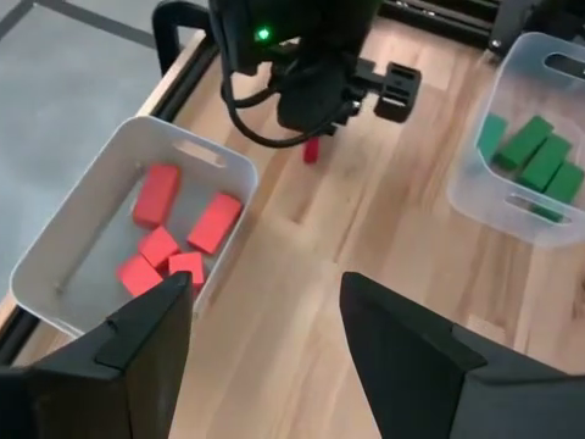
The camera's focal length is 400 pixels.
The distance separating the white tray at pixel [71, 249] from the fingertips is 0.30 m.
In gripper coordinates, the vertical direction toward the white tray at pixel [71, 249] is down.
